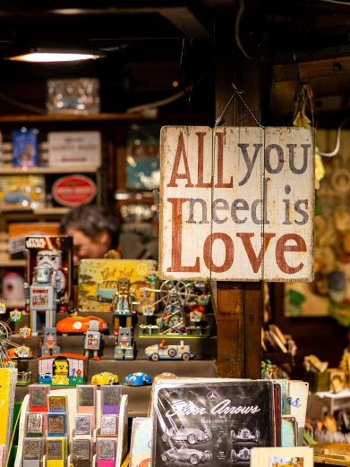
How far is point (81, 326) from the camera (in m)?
3.881
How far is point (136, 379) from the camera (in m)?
3.645
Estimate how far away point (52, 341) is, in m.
3.773
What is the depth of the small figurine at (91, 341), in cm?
376.8
